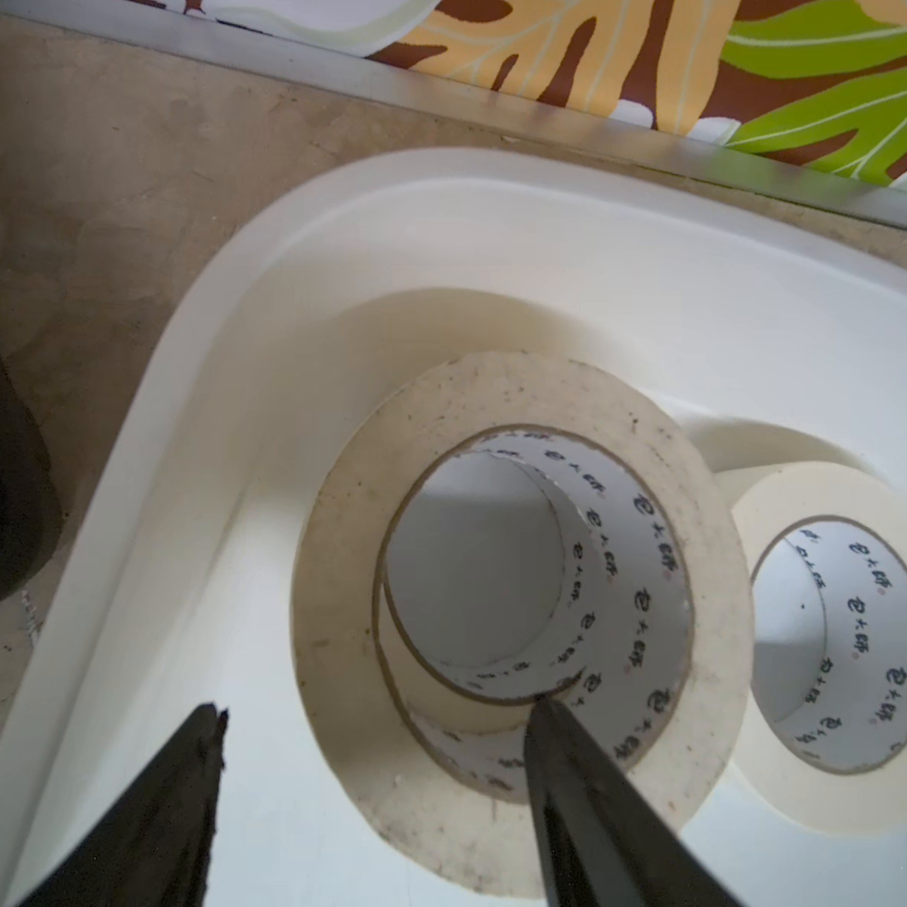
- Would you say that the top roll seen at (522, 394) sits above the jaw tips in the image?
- yes
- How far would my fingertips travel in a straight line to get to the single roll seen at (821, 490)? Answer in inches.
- 7.1 inches
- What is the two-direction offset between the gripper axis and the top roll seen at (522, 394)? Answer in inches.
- 1.3 inches to the right, 1.6 inches up
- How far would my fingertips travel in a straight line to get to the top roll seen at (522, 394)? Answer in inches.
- 3.0 inches
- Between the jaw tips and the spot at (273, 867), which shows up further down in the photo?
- the spot at (273, 867)
